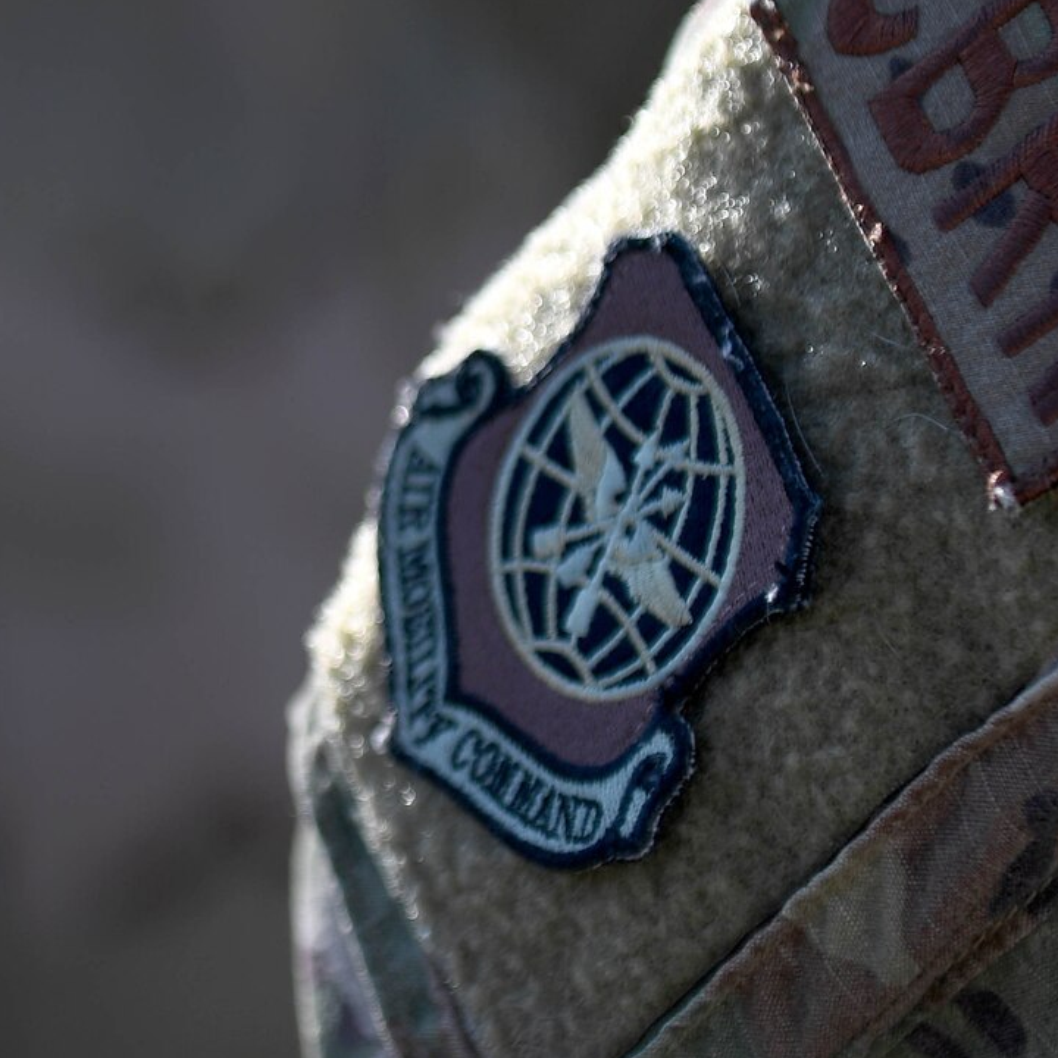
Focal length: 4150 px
**Question:** Please estimate the real-world length of the globe emblem on patch at <617, 519>, taking its longest visible dimension. Round it.
**Answer:** 2 in

**Question:** Checking: how far is the globe emblem on patch at <617, 519> from my camera right now? Round it.
**Answer:** 23 in

